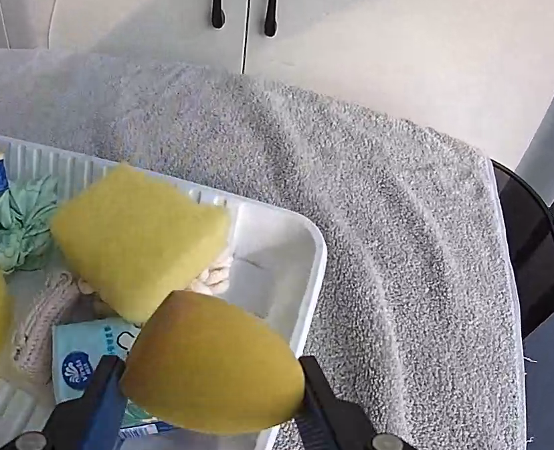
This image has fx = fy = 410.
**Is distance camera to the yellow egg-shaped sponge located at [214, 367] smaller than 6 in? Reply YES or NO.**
YES

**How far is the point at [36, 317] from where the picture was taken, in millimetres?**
164 mm

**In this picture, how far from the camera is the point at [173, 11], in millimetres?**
441 mm

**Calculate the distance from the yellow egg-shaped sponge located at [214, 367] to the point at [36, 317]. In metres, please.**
0.121 m

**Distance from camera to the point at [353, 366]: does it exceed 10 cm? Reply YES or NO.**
YES

